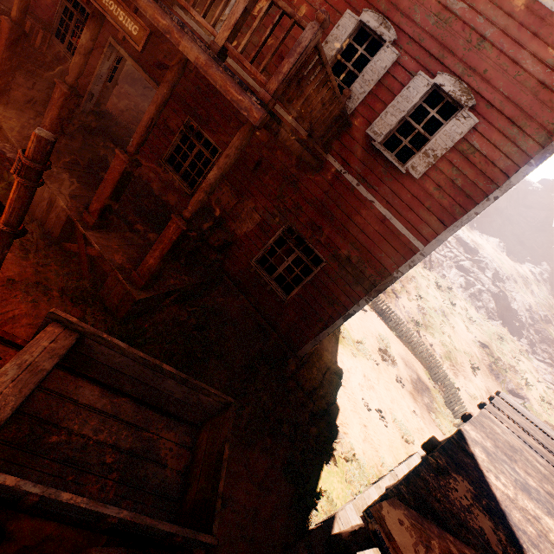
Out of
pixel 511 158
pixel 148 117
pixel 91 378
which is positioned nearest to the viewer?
pixel 91 378

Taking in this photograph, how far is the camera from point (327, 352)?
36.1ft

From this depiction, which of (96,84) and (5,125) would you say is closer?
(5,125)

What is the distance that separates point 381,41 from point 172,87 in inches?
168

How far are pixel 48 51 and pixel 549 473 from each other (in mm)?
16168

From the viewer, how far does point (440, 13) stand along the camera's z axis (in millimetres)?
5148

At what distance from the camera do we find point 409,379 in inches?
603

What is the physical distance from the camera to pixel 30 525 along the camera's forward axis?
314 centimetres

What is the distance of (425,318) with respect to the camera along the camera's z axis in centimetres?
2378

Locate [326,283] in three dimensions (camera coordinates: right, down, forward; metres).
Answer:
(1.21, 0.16, 6.75)

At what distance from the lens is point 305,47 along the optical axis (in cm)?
319

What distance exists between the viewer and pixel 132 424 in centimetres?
365

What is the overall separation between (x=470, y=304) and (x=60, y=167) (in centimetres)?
4049

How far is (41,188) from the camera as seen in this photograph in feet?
18.8

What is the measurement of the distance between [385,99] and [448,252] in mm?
38586

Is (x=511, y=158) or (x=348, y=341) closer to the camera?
(x=511, y=158)

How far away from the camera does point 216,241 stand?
6914mm

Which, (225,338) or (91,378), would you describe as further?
(225,338)

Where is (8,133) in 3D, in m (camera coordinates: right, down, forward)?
(-5.64, -3.00, 5.81)

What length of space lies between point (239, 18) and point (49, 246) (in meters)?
5.47

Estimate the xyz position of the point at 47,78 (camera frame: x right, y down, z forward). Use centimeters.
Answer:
(-706, -610, 851)

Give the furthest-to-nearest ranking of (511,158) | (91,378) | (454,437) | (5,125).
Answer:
(5,125)
(511,158)
(91,378)
(454,437)

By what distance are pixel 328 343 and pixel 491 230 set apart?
2067 inches
